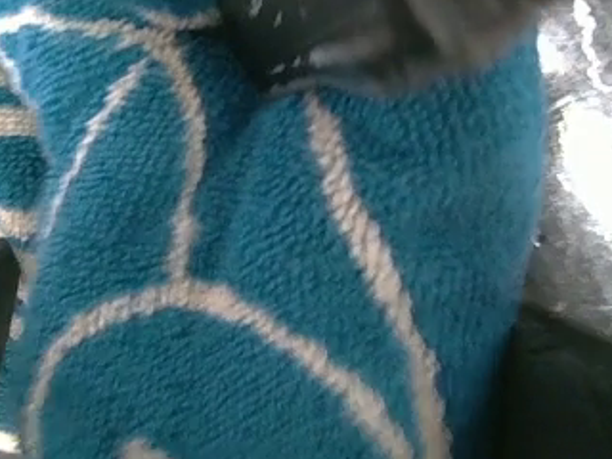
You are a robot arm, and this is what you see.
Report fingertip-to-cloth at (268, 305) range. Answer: 2.4 inches
